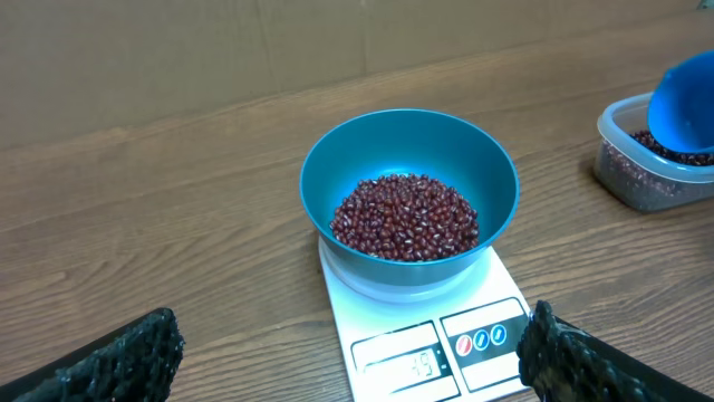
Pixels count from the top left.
Operator: How much higher or lower than the tool line is the white scale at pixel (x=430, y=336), as seen by the wrist camera? Round it.
Robot: 14 centimetres down.
Operator: Looking at the image, how far left or right of the fingertips is the blue bowl at pixel (x=399, y=140)? Round it.
Robot: 4 centimetres to the right.
Operator: lateral offset of the small blue scoop from the gripper fingers? Round it.
Robot: 30 centimetres to the right.
Operator: Which way, and how far, should the hand shift sideways to be centered on the white scale? Round it.
Robot: 6 centimetres to the right.
